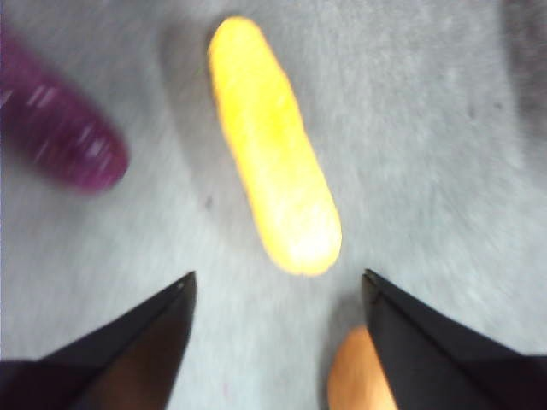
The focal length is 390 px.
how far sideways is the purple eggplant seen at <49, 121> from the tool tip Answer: 97 millimetres left
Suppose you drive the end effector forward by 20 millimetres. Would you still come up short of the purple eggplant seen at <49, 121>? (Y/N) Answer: Y
